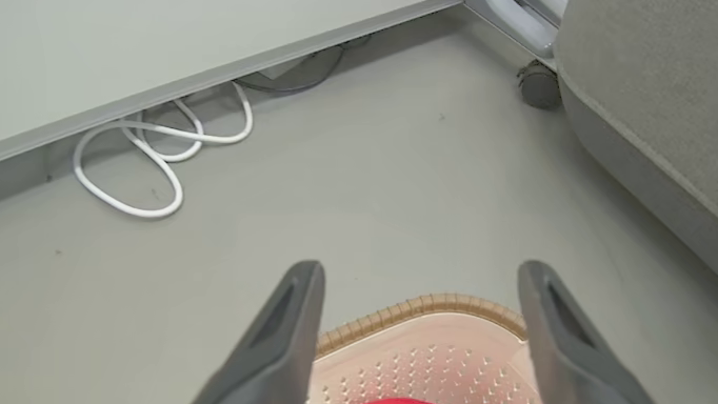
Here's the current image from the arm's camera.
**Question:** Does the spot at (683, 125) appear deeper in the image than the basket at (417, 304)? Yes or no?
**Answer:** Yes

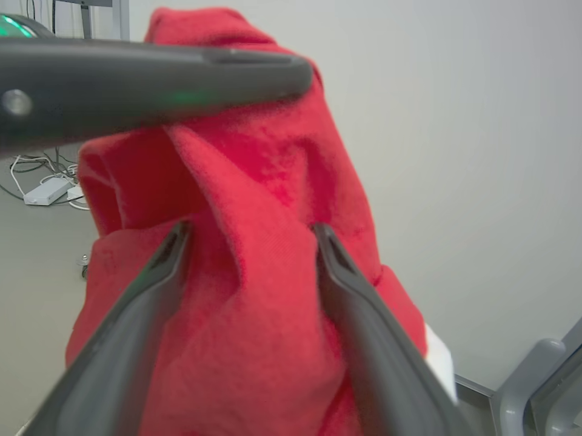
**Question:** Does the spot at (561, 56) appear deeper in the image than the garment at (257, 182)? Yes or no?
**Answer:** Yes

